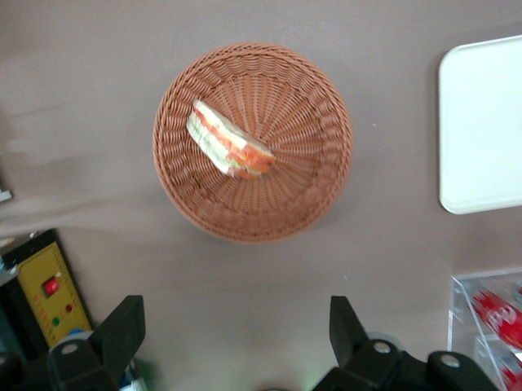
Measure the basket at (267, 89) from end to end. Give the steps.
True size: about 29.2 cm
Edges: (252, 43), (252, 242)
Apparent size = 242 - 43 = 199 px
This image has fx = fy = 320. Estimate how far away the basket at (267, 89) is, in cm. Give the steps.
Distance from the camera = focal length * true size / apparent size = 320 * 29.2 / 199 = 47.0 cm
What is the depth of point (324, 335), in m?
0.62
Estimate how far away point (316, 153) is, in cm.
51.0
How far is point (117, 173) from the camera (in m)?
0.53
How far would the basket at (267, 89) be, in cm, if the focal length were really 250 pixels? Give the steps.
Distance from the camera = focal length * true size / apparent size = 250 * 29.2 / 199 = 36.7 cm
